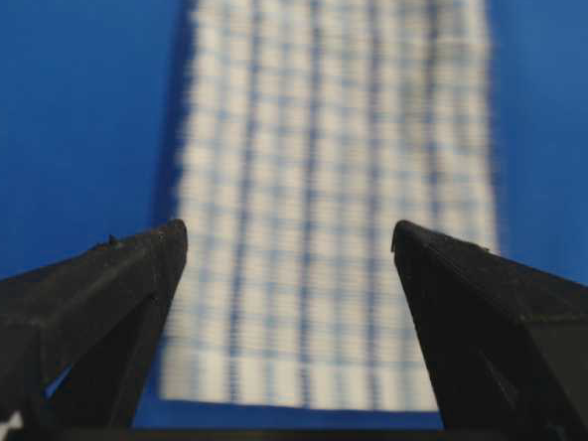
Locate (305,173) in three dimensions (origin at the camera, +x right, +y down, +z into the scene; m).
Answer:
(0.005, -0.020, 0.266)

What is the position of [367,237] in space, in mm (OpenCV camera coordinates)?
(30, 7, 263)

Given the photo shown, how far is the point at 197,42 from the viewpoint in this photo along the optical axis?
0.274m

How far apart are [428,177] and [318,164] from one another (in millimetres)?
49

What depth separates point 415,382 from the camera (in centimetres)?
25.0

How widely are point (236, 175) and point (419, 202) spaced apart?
0.079m

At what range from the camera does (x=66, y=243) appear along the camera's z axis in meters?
0.244

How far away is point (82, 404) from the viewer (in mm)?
125

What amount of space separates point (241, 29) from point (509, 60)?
127 millimetres

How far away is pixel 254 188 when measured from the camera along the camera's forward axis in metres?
0.260

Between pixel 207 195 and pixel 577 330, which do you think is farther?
pixel 207 195

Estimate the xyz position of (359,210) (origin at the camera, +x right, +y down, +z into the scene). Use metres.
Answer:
(0.027, -0.004, 0.266)

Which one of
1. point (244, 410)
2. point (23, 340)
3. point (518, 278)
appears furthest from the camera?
point (244, 410)

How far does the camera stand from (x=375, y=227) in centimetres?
26.5

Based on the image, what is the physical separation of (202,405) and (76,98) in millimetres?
135

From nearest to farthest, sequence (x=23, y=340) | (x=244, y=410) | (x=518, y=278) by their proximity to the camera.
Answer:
(x=23, y=340)
(x=518, y=278)
(x=244, y=410)

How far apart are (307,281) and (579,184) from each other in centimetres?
13.4

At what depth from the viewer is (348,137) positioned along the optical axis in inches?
10.73

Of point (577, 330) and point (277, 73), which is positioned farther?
point (277, 73)

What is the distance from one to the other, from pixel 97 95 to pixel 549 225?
0.202 m

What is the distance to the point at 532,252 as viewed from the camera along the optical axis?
0.274 meters

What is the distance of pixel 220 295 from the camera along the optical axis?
0.246 meters

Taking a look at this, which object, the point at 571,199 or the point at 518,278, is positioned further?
the point at 571,199
